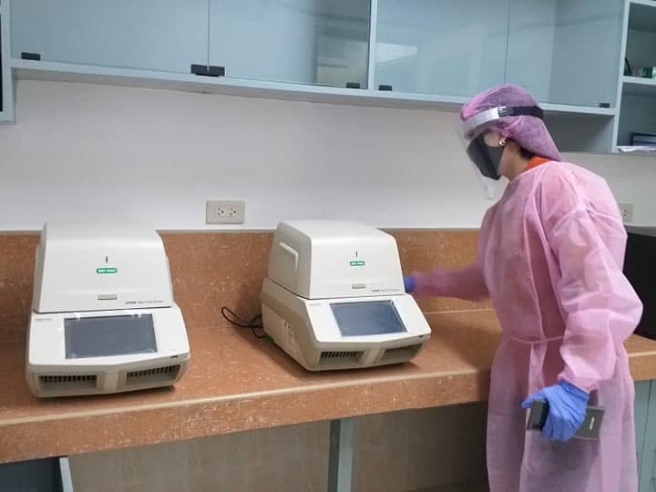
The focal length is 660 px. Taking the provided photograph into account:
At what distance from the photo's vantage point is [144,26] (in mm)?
1834

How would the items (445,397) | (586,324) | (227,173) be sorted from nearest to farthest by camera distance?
1. (586,324)
2. (445,397)
3. (227,173)

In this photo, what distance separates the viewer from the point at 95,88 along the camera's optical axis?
2008mm

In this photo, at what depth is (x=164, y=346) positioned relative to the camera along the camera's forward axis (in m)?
1.52

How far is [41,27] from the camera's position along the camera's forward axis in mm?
1716

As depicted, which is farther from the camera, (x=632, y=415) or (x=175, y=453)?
(x=175, y=453)

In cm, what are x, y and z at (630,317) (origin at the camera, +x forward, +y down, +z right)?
(161, 17, 74)

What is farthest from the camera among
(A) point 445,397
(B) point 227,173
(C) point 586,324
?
(B) point 227,173

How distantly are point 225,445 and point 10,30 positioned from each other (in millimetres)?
1469

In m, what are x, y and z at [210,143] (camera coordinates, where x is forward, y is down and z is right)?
(2.16, -0.34, -0.39)

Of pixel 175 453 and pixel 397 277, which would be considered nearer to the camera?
pixel 397 277

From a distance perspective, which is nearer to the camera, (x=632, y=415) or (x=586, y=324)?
(x=586, y=324)

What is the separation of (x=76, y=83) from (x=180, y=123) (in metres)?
0.33

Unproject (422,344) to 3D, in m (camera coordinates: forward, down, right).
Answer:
(1.82, 0.27, 0.26)

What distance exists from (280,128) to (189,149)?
32 centimetres

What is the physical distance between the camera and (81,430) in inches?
57.2

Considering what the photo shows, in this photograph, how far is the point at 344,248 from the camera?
1.82 metres

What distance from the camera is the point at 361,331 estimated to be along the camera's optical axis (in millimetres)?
1729

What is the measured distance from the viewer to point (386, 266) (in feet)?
6.11

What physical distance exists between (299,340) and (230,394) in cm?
25

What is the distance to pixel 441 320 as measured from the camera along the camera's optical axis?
2441mm

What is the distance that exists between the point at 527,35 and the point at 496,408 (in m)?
1.31

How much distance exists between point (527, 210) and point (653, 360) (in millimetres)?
810
